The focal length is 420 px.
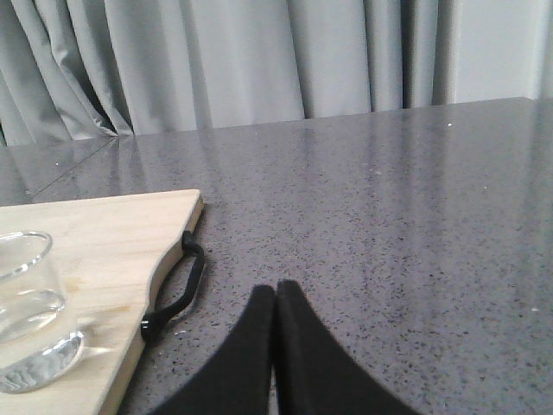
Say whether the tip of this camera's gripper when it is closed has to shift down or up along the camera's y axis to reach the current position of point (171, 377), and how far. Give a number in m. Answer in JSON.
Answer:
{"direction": "down", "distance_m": 0.058}

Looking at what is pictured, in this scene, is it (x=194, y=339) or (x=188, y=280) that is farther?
(x=188, y=280)

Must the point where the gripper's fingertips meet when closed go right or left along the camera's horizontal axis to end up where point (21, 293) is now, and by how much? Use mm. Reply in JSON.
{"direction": "left", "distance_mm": 113}

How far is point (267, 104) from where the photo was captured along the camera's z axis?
70.6cm

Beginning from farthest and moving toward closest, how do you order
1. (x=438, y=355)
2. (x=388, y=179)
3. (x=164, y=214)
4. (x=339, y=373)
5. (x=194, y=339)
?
(x=388, y=179) → (x=164, y=214) → (x=194, y=339) → (x=438, y=355) → (x=339, y=373)

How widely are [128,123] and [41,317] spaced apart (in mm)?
578

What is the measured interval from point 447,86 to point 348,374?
719 millimetres

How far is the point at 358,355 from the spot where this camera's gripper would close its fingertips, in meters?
0.117

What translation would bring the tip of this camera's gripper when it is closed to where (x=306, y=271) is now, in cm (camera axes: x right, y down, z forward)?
(1.7, 1.8, 17.4)

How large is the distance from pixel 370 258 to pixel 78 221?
0.818 feet

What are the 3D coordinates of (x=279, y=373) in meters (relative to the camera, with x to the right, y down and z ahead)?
(0.000, 0.039, 0.096)

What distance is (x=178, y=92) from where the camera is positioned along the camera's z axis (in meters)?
0.722

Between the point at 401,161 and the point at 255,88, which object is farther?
the point at 255,88

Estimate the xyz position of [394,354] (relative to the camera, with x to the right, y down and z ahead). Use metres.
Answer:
(0.058, 0.079, 0.215)

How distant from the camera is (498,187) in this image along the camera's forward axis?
1.273 ft

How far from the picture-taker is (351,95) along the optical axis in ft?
2.278

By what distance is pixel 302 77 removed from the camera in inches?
27.70

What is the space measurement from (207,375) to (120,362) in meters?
0.156

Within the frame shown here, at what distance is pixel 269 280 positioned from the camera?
0.286m

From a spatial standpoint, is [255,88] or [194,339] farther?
[255,88]

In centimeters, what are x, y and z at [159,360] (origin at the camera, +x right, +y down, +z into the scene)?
(-6.4, 8.7, 22.8)

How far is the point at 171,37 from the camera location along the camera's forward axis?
69.1 centimetres

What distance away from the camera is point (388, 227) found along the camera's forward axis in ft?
1.106

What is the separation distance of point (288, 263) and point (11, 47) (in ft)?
2.077

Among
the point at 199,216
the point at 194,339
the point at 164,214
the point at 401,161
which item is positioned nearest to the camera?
the point at 194,339

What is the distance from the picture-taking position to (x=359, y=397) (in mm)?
66

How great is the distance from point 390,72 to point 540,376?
0.564m
